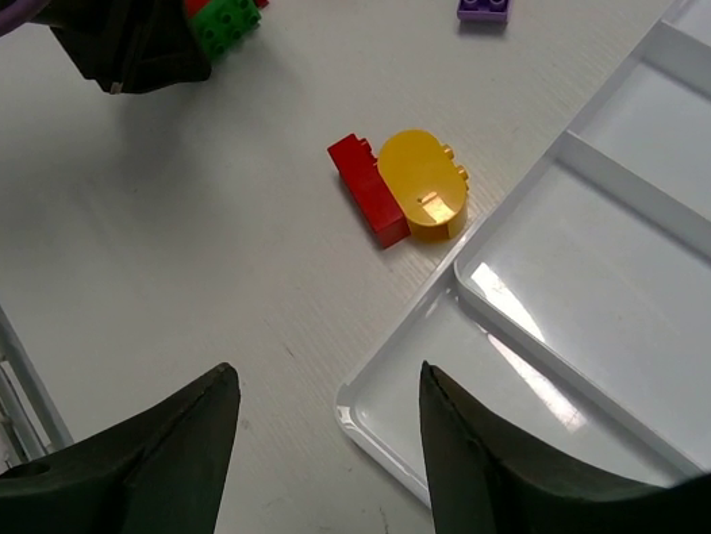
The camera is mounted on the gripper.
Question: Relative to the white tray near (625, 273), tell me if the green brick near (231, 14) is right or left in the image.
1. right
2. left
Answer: 2. left

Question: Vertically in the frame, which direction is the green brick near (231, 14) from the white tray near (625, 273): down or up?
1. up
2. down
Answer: 1. up

